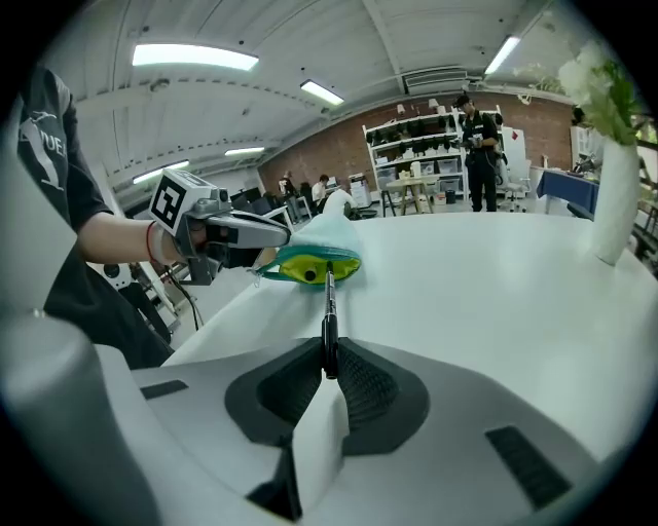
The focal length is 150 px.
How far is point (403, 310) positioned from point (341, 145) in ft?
16.029

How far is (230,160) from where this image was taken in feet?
12.461

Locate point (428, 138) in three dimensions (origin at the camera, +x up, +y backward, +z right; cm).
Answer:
(255.9, -237.3, 200.1)

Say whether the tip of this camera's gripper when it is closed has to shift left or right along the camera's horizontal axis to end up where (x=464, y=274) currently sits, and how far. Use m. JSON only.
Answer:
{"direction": "right", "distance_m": 0.171}

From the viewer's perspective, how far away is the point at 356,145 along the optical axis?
3563 mm

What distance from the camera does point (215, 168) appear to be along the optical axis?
12.654 ft

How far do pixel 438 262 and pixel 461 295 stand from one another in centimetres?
6.9

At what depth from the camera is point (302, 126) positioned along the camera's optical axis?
12.280 ft

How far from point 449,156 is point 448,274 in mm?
3987

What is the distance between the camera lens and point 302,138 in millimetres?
3962

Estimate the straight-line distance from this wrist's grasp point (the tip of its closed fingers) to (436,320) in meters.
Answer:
0.108

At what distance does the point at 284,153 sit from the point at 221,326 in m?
5.913

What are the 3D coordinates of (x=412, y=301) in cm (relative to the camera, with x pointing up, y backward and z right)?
(-4.2, -15.5, 8.9)

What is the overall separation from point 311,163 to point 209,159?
3035mm

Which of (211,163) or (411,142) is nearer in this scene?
(411,142)

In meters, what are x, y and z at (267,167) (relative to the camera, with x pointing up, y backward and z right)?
(3.543, -5.070, -2.342)

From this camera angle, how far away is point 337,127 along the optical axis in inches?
137.14

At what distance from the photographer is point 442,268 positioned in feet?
0.591

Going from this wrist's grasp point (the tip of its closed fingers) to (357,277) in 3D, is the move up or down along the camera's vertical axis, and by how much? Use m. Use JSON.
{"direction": "up", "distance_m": 0.031}

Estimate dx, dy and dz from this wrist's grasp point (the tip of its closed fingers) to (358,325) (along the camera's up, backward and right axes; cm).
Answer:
(-1.1, -4.5, 3.5)

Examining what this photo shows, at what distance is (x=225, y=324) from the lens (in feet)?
0.710

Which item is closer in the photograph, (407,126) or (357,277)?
(357,277)

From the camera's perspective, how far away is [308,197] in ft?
15.573

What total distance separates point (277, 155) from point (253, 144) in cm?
118.1

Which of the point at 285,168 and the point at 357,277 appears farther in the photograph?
the point at 285,168

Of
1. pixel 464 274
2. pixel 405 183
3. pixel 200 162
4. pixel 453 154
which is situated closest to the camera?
pixel 464 274

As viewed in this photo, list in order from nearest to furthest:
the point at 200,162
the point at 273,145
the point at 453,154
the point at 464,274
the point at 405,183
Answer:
the point at 464,274 < the point at 405,183 < the point at 453,154 < the point at 200,162 < the point at 273,145
